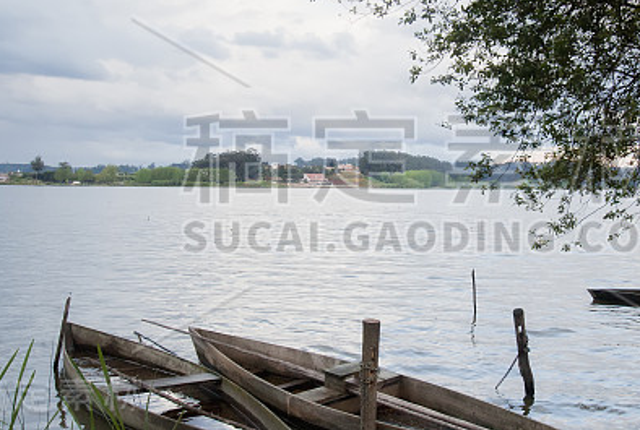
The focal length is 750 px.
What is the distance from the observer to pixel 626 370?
1265cm

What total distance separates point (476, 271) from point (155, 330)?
15076 mm

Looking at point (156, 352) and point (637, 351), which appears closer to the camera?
point (156, 352)

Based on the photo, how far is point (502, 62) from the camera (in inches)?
245

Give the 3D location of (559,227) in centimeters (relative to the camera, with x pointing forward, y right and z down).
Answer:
(628, 207, 11)

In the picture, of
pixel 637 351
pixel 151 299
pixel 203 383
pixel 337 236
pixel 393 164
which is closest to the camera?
pixel 203 383

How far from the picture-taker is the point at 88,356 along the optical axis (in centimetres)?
1318

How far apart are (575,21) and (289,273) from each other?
1023 inches

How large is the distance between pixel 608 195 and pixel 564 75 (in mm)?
1344

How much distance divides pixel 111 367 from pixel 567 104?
28.2 feet

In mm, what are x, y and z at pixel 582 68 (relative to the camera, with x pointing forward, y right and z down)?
(5691, 2076, -1158)

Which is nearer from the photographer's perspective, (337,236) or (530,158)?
(530,158)

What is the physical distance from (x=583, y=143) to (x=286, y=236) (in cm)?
4813

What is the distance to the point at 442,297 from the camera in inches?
917

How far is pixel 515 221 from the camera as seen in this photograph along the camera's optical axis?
212ft

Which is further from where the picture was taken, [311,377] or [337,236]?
[337,236]

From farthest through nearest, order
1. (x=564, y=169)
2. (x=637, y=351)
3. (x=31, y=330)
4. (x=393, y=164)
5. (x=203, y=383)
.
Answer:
(x=393, y=164) → (x=31, y=330) → (x=637, y=351) → (x=203, y=383) → (x=564, y=169)

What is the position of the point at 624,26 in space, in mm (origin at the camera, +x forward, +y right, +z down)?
(5342, 2285, -1416)

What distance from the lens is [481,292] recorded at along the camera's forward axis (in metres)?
24.2

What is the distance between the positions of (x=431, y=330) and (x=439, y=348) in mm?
2107

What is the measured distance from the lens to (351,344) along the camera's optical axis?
1655 centimetres

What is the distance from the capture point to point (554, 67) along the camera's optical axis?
19.1 feet

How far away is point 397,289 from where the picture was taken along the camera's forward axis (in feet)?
83.7
